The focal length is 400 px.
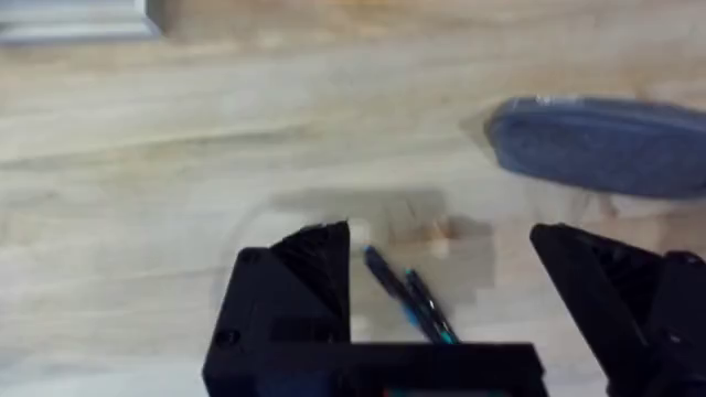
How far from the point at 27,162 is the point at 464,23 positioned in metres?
0.483

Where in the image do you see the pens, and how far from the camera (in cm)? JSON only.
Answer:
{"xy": [406, 306], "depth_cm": 39.8}

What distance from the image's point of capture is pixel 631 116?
1.068 feet

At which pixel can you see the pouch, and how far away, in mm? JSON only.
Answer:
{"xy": [601, 143], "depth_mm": 339}

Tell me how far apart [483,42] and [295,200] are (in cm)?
26.1

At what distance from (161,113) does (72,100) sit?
0.096 metres

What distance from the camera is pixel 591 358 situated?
0.400m

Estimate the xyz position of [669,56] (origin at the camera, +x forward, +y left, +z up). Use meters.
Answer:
(0.427, -0.340, 0.155)

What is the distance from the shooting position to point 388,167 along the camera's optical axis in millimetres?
416

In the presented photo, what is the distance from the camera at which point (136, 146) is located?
418 millimetres

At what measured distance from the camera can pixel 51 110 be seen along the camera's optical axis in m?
0.422

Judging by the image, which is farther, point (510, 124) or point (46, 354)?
point (46, 354)

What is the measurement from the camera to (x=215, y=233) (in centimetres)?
41.0

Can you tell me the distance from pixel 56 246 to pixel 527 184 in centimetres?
48.6

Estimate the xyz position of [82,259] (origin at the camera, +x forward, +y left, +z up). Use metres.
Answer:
(0.408, 0.272, -0.058)

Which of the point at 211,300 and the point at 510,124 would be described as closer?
the point at 510,124

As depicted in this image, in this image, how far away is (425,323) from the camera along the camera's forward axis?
15.53 inches

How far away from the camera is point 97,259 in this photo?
40.8 cm
